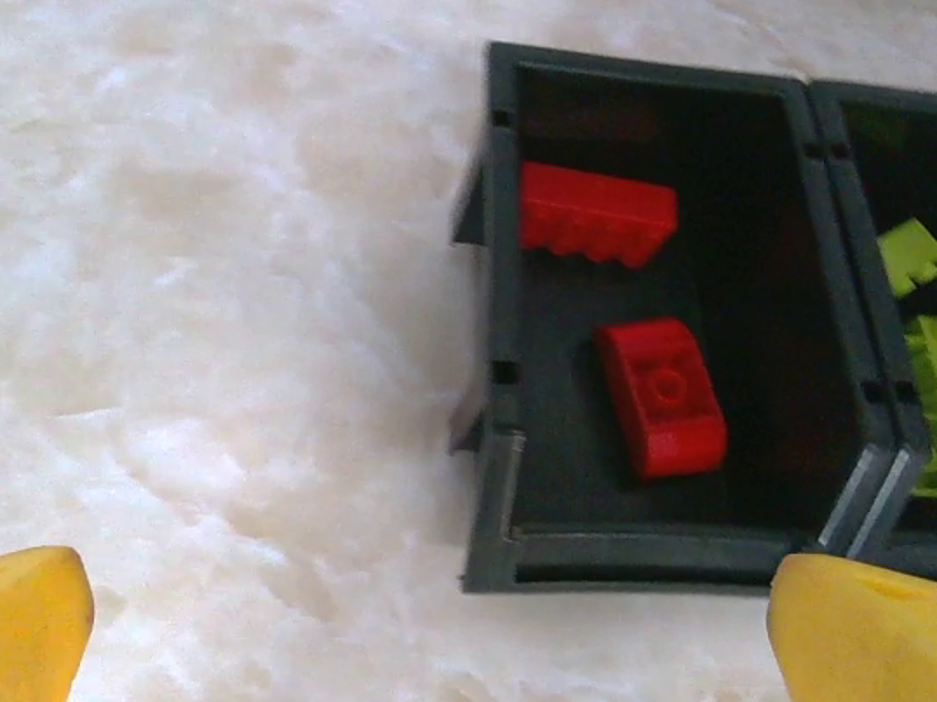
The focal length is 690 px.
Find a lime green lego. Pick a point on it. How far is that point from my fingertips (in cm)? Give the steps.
Where the fingertips would meet: at (429, 586), depth ≈ 9.4 cm
Lime green lego: at (913, 253), depth ≈ 28.4 cm
Forward = object depth - fingertip depth = 28.4 - 9.4 = 19.0 cm
Right of the fingertips ≈ 20.4 cm
Down from the fingertips ≈ -6.9 cm
Total distance = sqrt(forward^2 + right^2 + down^2) = sqrt(19.0^2 + 20.4^2 + (-6.9)^2) = 28.7 cm
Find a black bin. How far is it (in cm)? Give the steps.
Location: (754, 274)
Edge pixels: (675, 67), (683, 585)
Size in the image = sqrt((683 - 675)^2 + (585 - 67)^2) = 518 px
True size ≈ 18.0 cm
Distance = focal length * true size / size in the image = 690 * 18.0 / 518 = 24.0 cm
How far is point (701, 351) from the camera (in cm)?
28.8
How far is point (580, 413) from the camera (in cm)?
27.2
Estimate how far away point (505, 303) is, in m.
0.20
